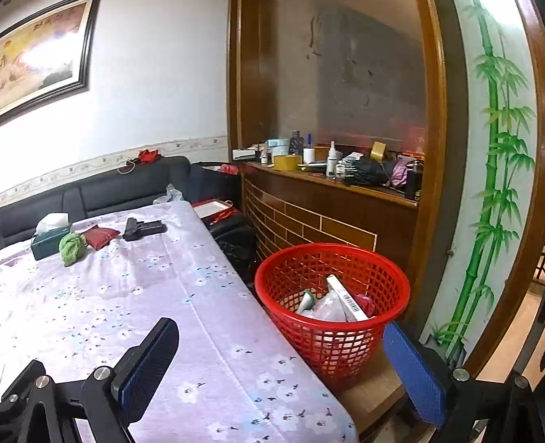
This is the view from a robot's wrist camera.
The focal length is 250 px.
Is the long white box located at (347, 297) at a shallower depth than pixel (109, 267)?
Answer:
yes
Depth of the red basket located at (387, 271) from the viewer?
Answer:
approximately 339 millimeters
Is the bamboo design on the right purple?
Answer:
No, it's green.
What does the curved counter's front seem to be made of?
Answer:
It seems to be made of wood.
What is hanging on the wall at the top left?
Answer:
It is a framed picture.
